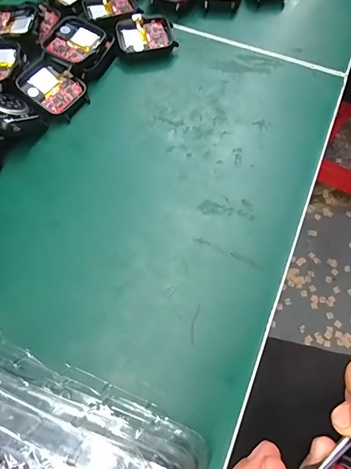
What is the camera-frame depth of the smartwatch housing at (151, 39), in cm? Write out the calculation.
Opposite edges: (117, 43), (178, 43)
Physical size parallel to the image plane ≈ 4.9 cm
Size in the image = 178 - 117 = 61 px
Focal length ≈ 360 px
Distance from the camera = focal length * physical size / size in the image = 360 * 4.9 / 61 = 28.9 cm
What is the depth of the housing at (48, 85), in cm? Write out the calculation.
Opposite edges: (19, 74), (70, 122)
Physical size parallel to the image plane ≈ 5.1 cm
Size in the image = sqrt((70 - 19)^2 + (122 - 74)^2) = 70 px
Distance from the camera = focal length * physical size / size in the image = 360 * 5.1 / 70 = 26.2 cm
